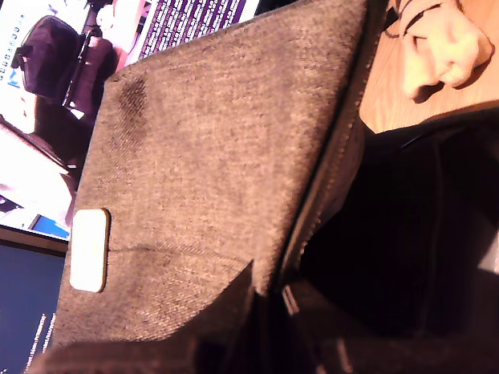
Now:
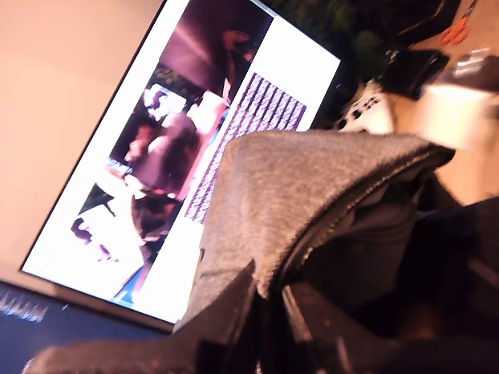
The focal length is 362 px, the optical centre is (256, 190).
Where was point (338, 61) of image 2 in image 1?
out of view
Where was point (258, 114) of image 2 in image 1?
[187, 10]
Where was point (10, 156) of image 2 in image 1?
out of view
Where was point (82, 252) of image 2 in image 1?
[0, 184]
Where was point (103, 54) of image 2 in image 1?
out of view
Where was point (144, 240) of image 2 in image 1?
[69, 166]
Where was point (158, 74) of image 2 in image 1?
out of view
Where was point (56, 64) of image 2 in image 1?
out of view
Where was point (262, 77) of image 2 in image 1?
out of view
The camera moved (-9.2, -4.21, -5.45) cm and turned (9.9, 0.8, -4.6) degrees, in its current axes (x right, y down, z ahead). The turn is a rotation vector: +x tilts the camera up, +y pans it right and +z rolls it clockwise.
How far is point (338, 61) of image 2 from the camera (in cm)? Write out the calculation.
Match in image 1: out of view, so can't triangulate
Depth by eye ≈ 65.9 cm
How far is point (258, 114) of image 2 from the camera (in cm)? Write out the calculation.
Match in image 1: (187, 10)
Lens distortion: small
Corrected for the turn = (187, 10) rotated by (-9.9, -0.8, 4.6) degrees = (198, 77)
Disparity in x = 198 − 258 = -60 px
Pixels from centre = 198 − 256 = -58 px
Depth = (focal length × move right − pixels from centre × move ahead) ÷ disparity = (362 × (-9.2) − (-58) × (-5.45)) ÷ (-60) = (-3330.4 − 316.1) ÷ (-60) = -3646.5 ÷ (-60) = 60.8 cm
